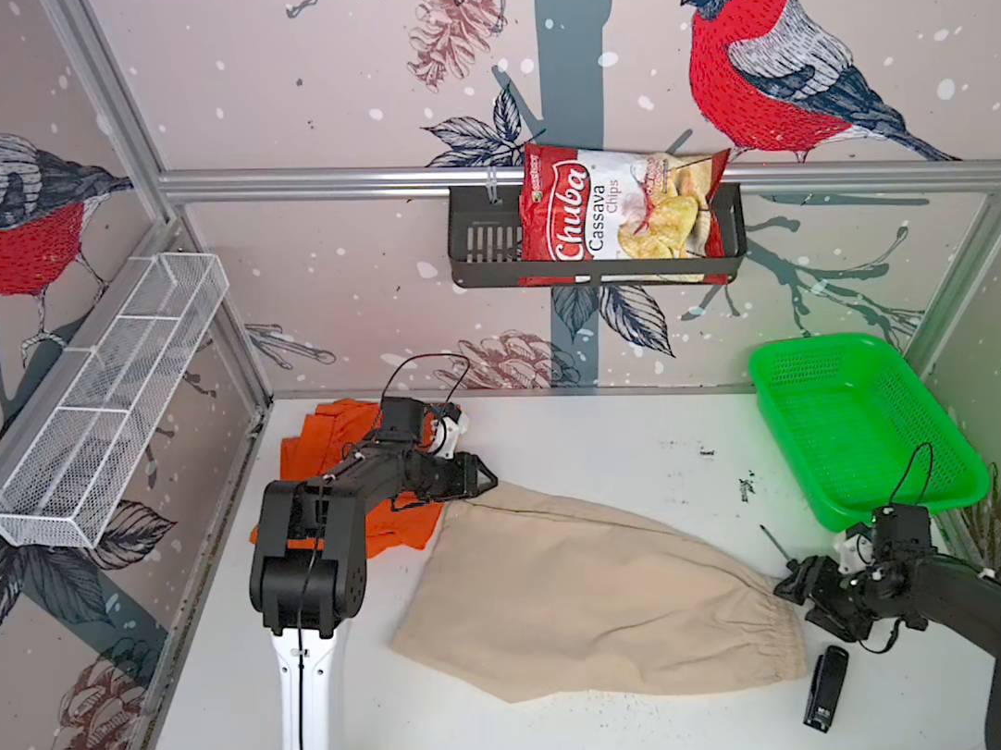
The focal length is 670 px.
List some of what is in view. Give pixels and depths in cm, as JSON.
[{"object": "white wire mesh shelf", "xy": [170, 303], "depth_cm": 92.0}, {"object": "red cassava chips bag", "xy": [574, 203], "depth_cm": 88.9}]
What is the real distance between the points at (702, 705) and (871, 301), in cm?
73.3
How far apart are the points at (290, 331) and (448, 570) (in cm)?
52.1
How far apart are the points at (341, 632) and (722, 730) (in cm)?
50.3
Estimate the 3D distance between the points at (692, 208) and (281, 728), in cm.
76.9
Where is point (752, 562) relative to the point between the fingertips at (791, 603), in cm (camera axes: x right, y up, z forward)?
-4.0, 4.9, 4.7
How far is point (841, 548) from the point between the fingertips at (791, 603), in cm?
10.5
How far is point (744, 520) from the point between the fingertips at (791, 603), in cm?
15.9
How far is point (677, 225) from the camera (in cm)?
88.9
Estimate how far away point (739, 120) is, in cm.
91.7
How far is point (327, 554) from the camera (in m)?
0.62
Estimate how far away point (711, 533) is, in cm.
104.6
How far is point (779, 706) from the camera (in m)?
0.86
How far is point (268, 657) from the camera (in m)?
0.62
